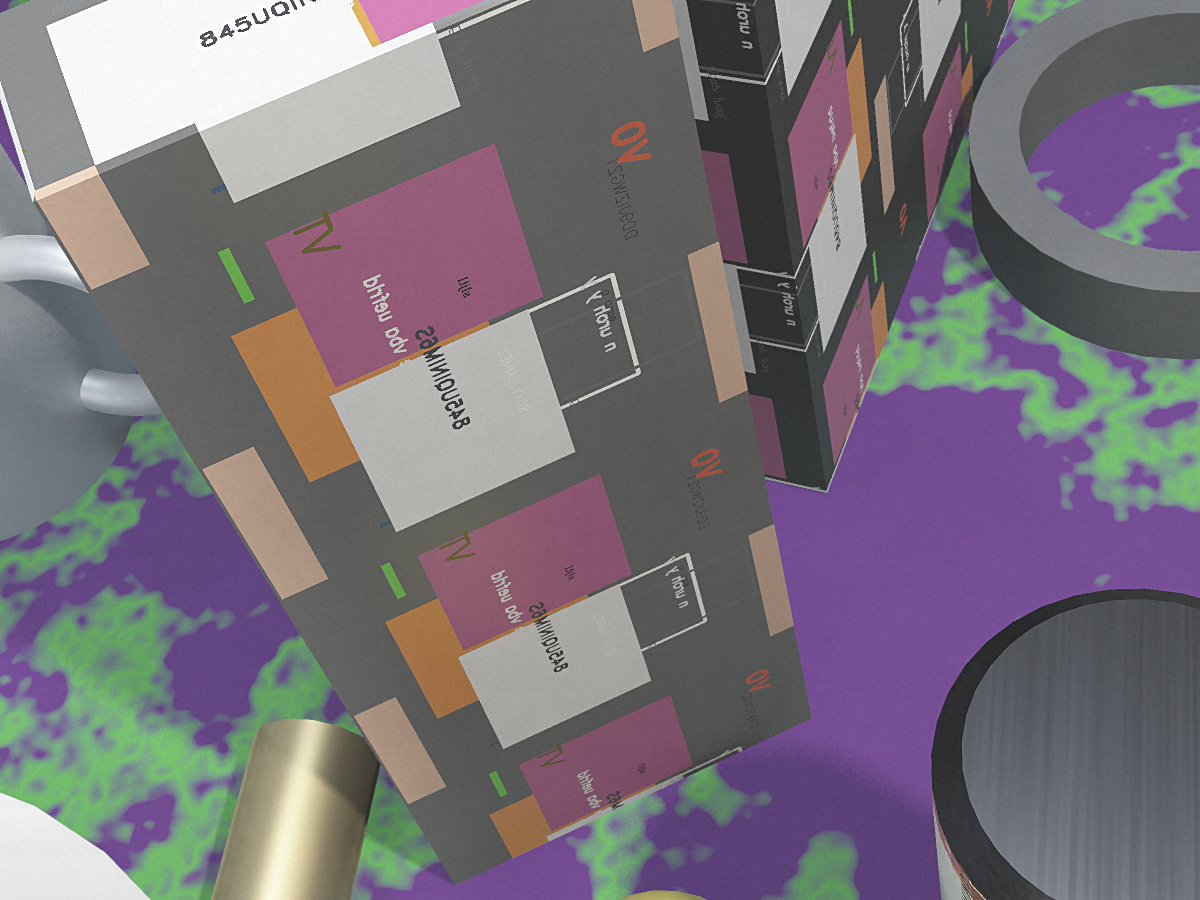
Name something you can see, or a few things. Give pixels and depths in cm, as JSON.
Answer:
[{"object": "mug", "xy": [53, 372], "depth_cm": 44.2}]

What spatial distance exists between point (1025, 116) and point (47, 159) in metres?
0.290

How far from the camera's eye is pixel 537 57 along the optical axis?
236 millimetres

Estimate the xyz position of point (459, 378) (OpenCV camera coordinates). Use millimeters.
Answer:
(-20, -10, 275)

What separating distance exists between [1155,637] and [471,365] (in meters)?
0.101

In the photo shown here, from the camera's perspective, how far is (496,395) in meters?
0.280

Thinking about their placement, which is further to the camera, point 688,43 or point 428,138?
point 688,43

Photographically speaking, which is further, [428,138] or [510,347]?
[510,347]

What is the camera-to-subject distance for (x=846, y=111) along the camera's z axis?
1.233ft

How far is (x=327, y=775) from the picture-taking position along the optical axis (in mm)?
381

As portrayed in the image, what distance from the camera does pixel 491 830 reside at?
1.237 feet

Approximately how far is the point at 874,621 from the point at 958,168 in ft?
0.433

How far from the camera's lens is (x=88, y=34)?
0.237 metres

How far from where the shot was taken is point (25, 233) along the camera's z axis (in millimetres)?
427

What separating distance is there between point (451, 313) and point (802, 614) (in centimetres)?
16.9

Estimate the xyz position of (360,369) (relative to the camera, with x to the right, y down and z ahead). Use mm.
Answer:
(-33, -11, 265)

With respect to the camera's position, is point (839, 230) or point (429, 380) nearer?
point (429, 380)

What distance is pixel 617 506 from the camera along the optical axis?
0.313 m
